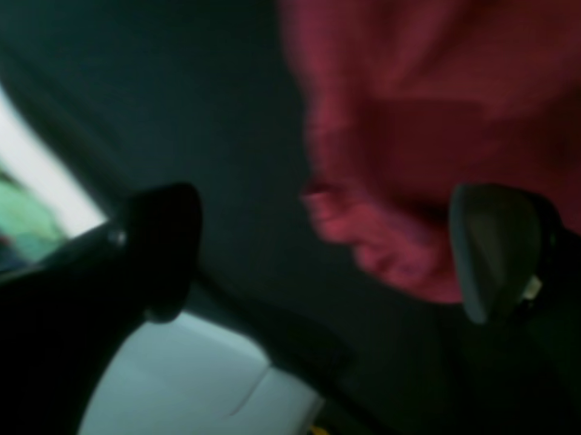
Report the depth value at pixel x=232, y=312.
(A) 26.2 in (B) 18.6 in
B
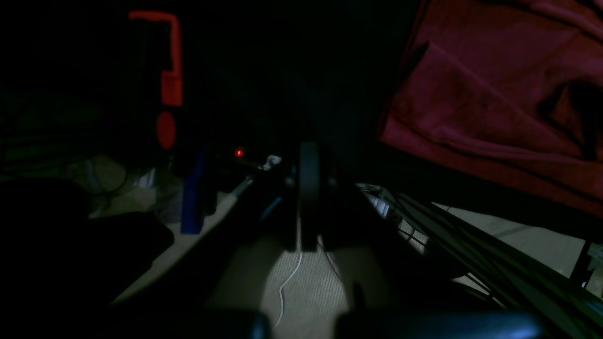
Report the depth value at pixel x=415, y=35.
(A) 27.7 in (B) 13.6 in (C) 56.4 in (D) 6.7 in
D
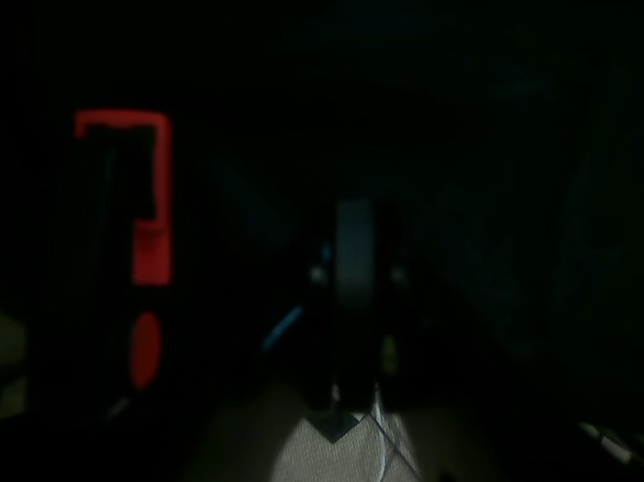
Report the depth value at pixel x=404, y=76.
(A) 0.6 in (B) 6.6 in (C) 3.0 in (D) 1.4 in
B
